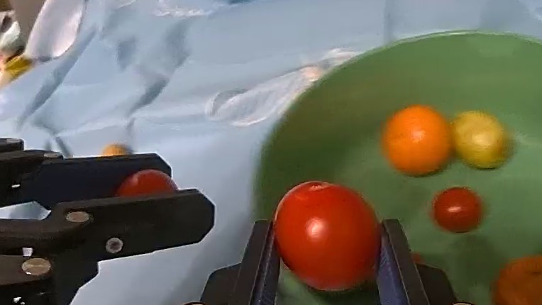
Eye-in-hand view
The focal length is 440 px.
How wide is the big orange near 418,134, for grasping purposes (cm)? 4.4cm
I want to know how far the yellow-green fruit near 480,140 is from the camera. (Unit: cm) 26.4cm
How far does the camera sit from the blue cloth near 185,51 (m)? 0.509m
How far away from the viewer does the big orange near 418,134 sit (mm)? 268mm
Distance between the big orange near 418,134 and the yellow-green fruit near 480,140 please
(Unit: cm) 4.1cm
